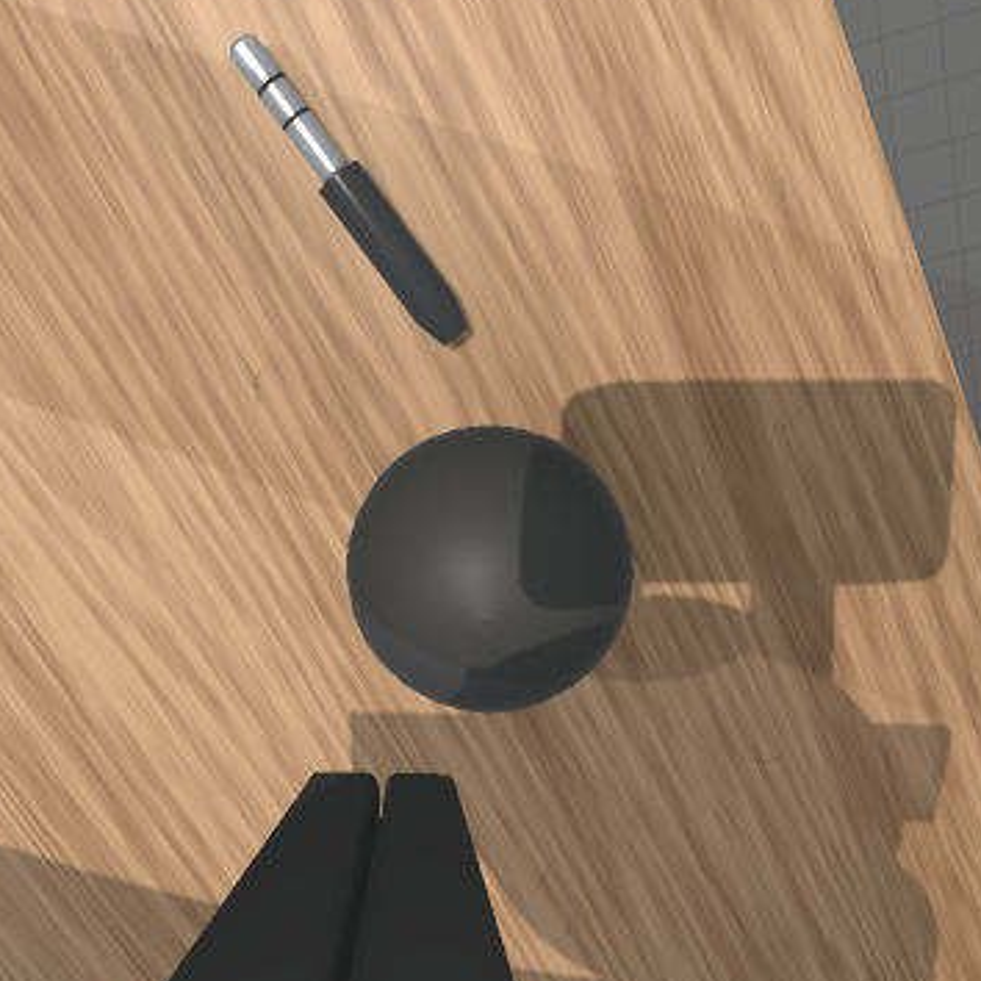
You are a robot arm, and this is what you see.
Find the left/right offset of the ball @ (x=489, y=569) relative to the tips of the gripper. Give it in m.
0.01m right

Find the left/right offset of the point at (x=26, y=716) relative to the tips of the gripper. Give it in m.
0.11m left

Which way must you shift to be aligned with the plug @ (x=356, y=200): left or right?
left

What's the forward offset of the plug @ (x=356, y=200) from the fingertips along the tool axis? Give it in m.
0.11m

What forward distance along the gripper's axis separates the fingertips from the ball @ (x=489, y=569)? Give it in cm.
6cm

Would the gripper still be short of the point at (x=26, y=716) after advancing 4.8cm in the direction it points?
yep

